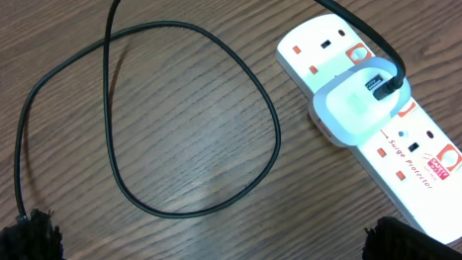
- end effector approach distance the white power strip seen at [421, 170]: 14cm
- lateral correction for the white power strip seen at [421, 170]: right: 16cm
